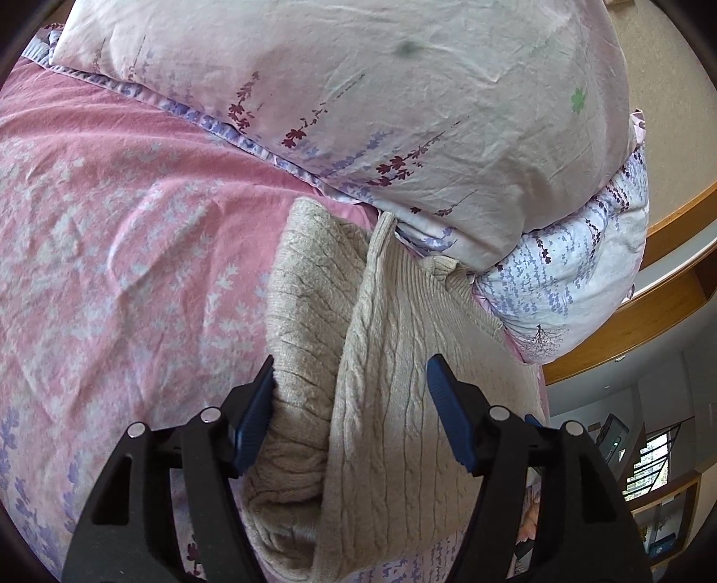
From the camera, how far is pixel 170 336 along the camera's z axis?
0.304 feet

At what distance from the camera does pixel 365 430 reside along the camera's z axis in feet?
0.385

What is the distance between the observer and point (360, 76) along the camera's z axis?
0.106 metres

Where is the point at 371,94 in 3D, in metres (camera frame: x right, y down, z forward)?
(0.007, -0.103, 0.116)

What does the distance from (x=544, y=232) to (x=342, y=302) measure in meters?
0.304

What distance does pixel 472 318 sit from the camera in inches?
12.83

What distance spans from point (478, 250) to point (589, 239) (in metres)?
0.186

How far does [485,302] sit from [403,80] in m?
0.343

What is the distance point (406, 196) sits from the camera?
19.0 cm

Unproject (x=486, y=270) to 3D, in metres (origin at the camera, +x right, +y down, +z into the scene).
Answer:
(0.165, -0.029, 0.323)

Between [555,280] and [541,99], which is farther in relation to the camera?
[555,280]

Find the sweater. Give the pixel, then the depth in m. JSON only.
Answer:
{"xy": [381, 404], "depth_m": 0.134}

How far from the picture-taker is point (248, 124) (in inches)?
5.26

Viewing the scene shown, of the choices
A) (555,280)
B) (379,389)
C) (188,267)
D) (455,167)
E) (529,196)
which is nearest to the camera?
(188,267)

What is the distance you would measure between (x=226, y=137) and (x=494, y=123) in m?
0.173

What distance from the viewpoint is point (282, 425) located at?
95mm

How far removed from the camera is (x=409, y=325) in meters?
0.177

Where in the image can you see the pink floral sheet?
[112, 224]

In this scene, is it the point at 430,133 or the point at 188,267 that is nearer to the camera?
the point at 188,267
